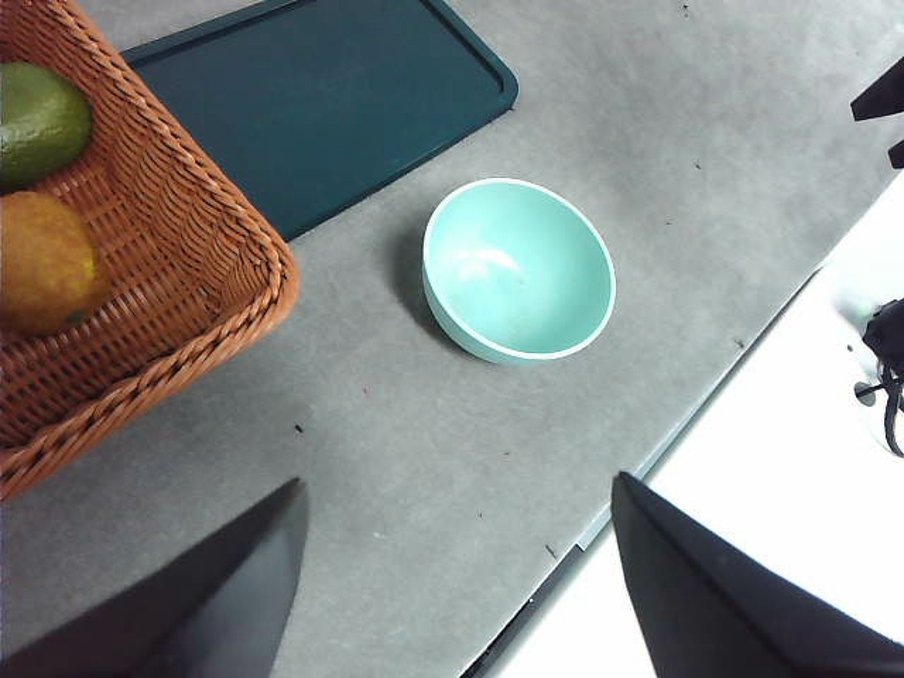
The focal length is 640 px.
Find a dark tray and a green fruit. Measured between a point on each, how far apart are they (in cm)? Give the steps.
Dark tray: pixel (311, 99), depth ≈ 44.2 cm
Green fruit: pixel (40, 120), depth ≈ 32.1 cm
Difference in the image plane ≈ 12.1 cm
Depth difference = 44.2 − 32.1 = 12.1 cm
Distance = √(difference in the image plane² + depth difference²) = √(12.1² + 12.1²) = 17.1 cm
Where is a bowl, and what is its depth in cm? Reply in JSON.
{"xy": [519, 269], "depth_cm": 43.6}
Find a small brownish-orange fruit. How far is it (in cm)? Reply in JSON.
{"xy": [45, 262], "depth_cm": 29.5}
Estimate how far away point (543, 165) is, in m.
0.488
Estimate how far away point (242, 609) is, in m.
0.093
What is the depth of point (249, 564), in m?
0.094
